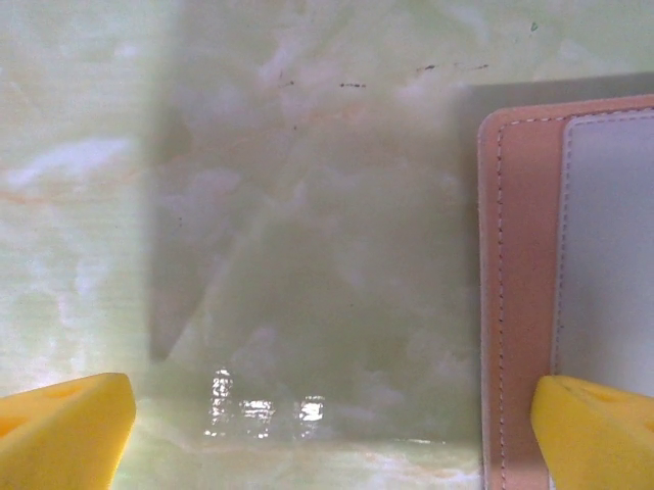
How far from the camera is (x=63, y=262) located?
0.094 m

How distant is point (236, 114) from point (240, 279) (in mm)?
37

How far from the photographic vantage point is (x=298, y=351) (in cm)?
9.7

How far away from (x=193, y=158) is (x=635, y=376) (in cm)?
11.4

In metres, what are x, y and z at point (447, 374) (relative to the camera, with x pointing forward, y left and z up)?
(0.097, -0.029, -0.032)

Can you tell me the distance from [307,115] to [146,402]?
0.262 ft

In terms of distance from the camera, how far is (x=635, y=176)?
0.280 feet

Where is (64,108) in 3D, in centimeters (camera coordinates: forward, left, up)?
(8.9, 5.9, 3.1)

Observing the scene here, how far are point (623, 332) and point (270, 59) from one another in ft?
0.332

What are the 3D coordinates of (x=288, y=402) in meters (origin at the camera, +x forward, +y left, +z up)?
(0.099, 0.009, -0.039)

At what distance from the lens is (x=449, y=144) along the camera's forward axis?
0.293ft

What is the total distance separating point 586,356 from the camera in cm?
9.3

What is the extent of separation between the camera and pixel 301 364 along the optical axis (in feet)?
0.320

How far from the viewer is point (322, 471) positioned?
0.102m

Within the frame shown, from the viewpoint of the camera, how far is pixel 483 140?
3.37 inches

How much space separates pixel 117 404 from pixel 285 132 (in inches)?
2.75

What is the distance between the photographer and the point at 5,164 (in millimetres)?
91

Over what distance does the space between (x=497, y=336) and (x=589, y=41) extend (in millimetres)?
68
